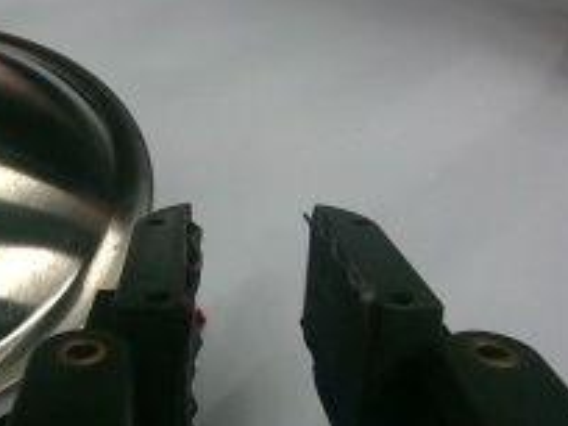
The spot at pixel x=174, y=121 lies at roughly seven inches from the camera.
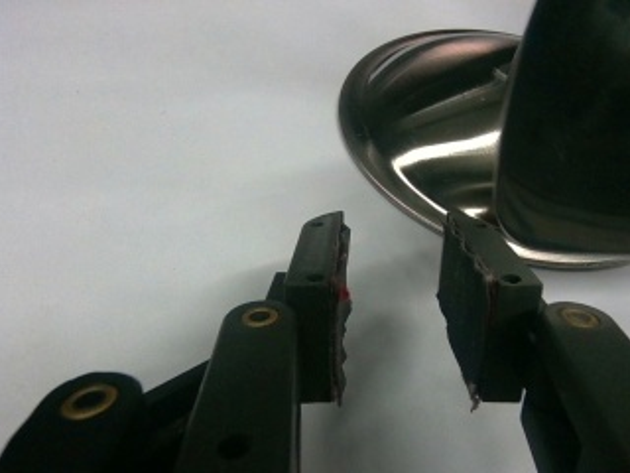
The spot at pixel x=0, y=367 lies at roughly four inches from the camera.
